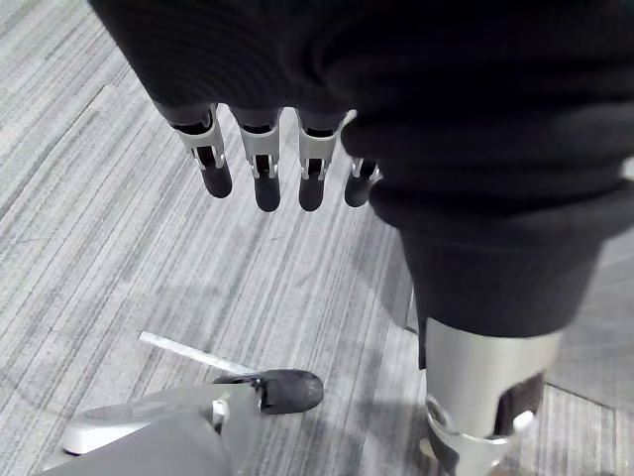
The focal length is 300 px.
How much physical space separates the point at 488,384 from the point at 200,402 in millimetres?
236

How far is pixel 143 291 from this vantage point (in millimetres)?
510

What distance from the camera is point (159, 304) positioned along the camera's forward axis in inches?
19.94

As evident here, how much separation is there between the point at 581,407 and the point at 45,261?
3.227ft

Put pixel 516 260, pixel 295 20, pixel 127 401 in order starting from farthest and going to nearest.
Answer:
pixel 127 401 > pixel 516 260 > pixel 295 20

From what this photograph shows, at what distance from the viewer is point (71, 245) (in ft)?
1.688

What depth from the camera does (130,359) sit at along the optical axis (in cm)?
47.1

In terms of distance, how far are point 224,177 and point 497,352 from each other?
0.145 m

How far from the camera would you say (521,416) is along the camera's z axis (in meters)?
0.107

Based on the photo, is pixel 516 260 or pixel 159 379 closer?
pixel 516 260

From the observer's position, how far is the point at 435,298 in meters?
0.094

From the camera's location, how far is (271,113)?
98 mm

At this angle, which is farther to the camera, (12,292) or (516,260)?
(12,292)

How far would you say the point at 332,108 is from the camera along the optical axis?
0.071 meters

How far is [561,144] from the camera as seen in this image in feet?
0.185

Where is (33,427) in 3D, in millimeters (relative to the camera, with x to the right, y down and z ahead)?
(-416, 257, 420)

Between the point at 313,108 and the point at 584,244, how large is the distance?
70 millimetres

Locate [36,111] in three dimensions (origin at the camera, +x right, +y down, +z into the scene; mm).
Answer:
(-574, -270, 589)

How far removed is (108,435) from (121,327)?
14.70 inches

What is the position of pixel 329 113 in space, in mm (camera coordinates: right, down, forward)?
(1, -34, 75)

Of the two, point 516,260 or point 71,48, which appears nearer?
point 516,260

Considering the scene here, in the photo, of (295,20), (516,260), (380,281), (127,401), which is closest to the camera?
(295,20)

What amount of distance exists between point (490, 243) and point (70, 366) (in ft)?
1.972
